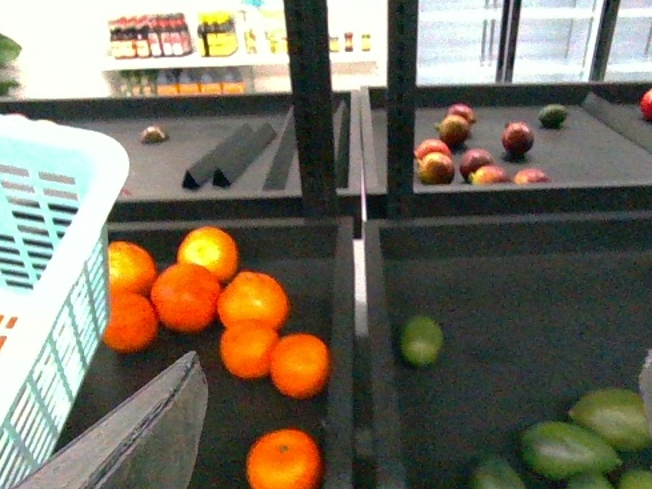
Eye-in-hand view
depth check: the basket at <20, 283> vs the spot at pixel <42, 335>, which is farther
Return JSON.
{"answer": "basket at <20, 283>"}
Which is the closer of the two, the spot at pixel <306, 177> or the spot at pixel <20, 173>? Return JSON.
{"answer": "spot at pixel <20, 173>"}
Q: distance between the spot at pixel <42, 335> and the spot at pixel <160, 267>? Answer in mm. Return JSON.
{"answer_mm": 504}
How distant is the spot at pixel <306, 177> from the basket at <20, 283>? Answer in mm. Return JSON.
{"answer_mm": 438}
